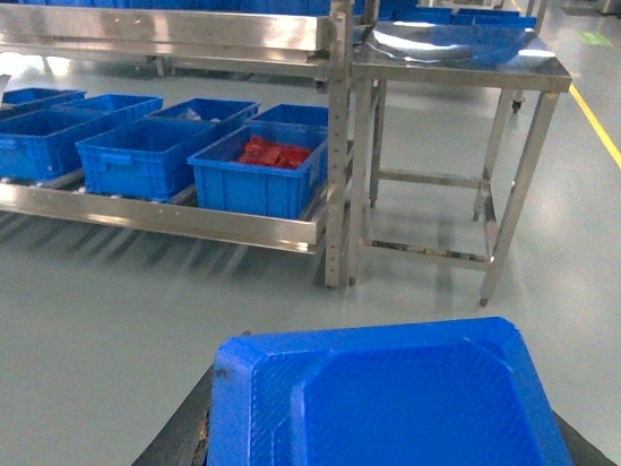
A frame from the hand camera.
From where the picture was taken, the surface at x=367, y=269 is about 176cm away.
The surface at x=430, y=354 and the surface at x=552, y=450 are 2cm apart.
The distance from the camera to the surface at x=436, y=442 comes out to 6cm.
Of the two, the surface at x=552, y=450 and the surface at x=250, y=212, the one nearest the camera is the surface at x=552, y=450.
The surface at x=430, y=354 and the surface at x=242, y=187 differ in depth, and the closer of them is the surface at x=430, y=354.
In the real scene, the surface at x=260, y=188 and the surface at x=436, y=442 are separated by 131cm, point to point.
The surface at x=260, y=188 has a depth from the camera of 136cm.
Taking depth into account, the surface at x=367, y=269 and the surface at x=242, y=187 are 63cm apart.
